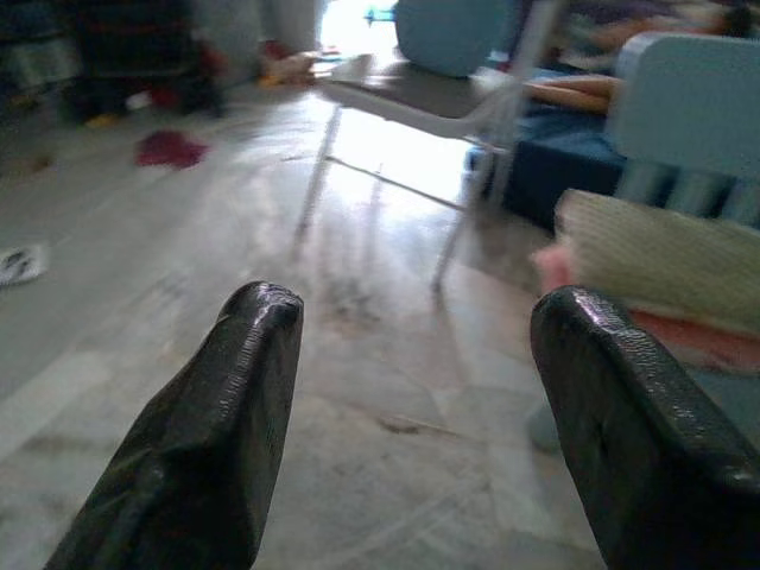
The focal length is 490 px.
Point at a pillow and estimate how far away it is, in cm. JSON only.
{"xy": [447, 36], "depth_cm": 104.3}
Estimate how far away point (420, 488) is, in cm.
85.2
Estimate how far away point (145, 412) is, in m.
0.065
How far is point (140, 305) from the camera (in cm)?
108.2
